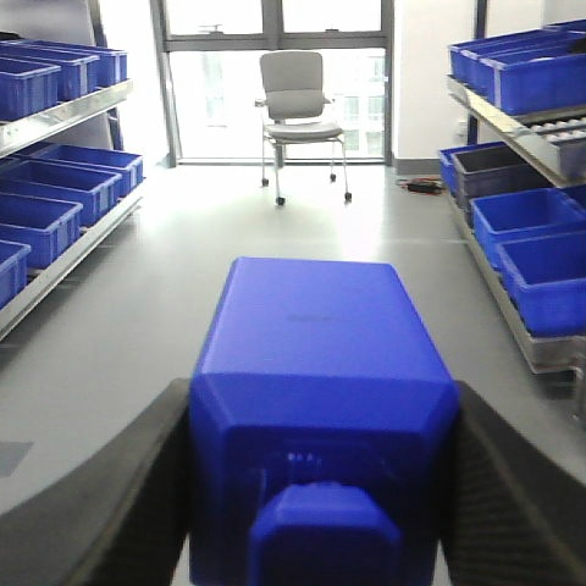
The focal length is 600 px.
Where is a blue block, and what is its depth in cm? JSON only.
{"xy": [322, 331], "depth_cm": 11.6}
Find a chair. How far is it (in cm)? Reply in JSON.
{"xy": [298, 92], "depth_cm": 407.4}
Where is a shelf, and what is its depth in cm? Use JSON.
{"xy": [552, 134], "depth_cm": 170.8}
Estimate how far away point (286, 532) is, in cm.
8.5
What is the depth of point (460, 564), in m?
0.095
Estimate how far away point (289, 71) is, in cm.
405.4
